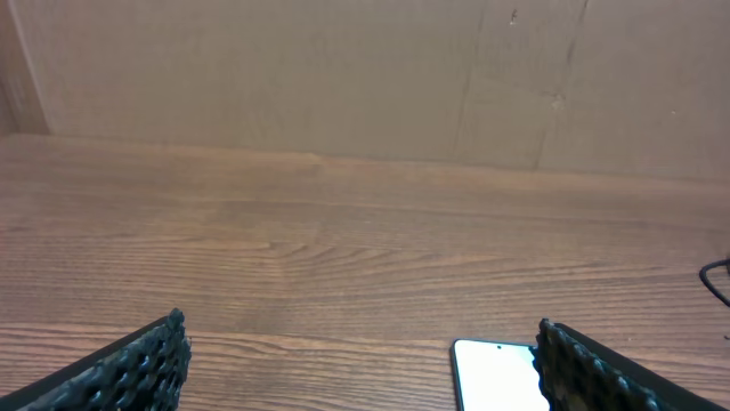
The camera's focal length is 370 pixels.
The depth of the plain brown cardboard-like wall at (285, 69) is 56.0 centimeters.
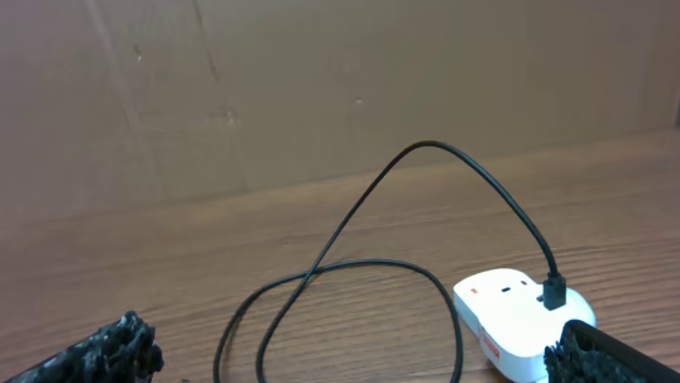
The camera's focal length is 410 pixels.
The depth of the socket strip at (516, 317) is 25.6 centimeters.
